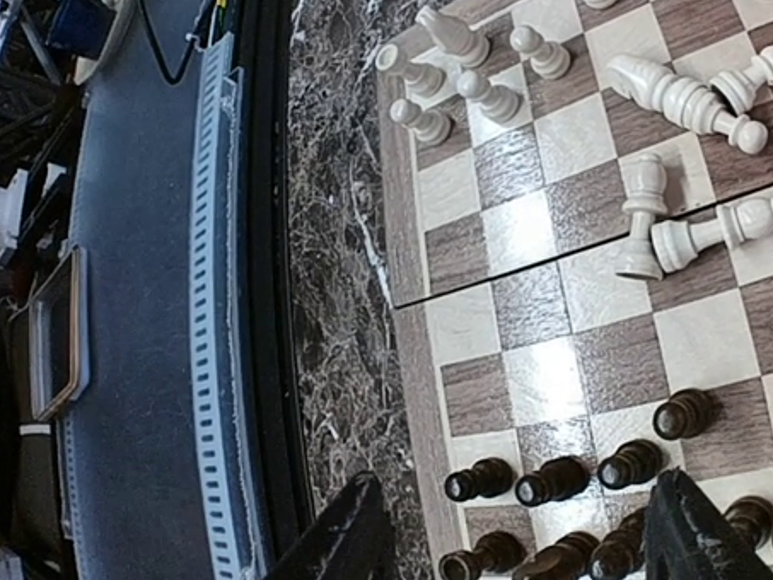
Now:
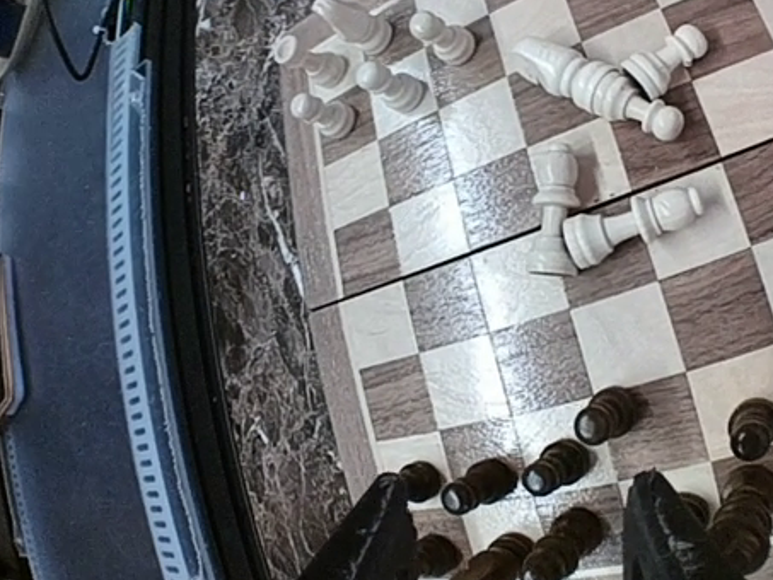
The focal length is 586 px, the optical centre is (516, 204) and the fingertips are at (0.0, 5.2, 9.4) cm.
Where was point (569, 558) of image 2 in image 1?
[636, 552]
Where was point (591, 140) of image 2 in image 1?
[679, 153]
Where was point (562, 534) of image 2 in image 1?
[631, 530]
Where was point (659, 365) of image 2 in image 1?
[736, 369]
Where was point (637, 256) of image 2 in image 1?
[719, 263]
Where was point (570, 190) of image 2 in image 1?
[659, 197]
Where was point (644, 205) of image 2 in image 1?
[729, 213]
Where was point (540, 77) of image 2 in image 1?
[633, 92]
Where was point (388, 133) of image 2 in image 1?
[483, 142]
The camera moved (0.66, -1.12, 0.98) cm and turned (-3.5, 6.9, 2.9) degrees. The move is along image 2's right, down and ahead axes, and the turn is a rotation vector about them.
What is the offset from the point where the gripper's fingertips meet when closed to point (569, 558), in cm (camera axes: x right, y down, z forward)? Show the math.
Match in image 1: (636, 552)
Lens distortion: noticeable, but triangulation still works here
Corrected for the turn = (636, 552) rotated by (3.5, -6.9, -2.9) degrees = (577, 495)
Shift in y = 495 - 558 = -63 px
Pixels from centre = 495 - 204 = 291 px
Depth = (focal length × move down - pixels from centre × move ahead) / shift = (586 × (-1.12) - 291 × 0.98) / (-63) = (-656.32 - 285.18) / (-63) = -941.5 / (-63) = 14.9 cm
Right of the camera ≈ 1.5 cm
Down from the camera ≈ 10.3 cm
Offset = (right, down, depth) - fingertips = (1.5, 10.3, 14.9) - (0.0, 5.2, 9.4) = (1.5, 5.1, 5.5) cm
Between the fingers? no
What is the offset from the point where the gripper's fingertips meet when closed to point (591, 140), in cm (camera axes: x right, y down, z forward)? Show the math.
Match in image 1: (679, 153)
Lens distortion: small
Corrected for the turn = (679, 153) rotated by (3.5, -6.9, -2.9) degrees = (602, 112)
Shift in y = 112 - 140 = -28 px
Pixels from centre = 112 - 204 = -92 px
Depth = (focal length × move down - pixels from centre × move ahead) / shift = (586 × (-1.12) - (-92) × 0.98) / (-28) = (-656.32 - (-90.16)) / (-28) = -566.16 / (-28) = 20.2 cm
Right of the camera = (x - centre x) × depth / focal length = (591 - 516) × 20.2 / 586 = 2.6 cm
Down from the camera = (y - centre y) × depth / focal length = (140 - 204) × 20.2 / 586 = -2.2 cm
Offset = (right, down, depth) - fingertips = (2.6, -2.2, 20.2) - (0.0, 5.2, 9.4) = (2.6, -7.4, 10.8) cm
Between the fingers? no
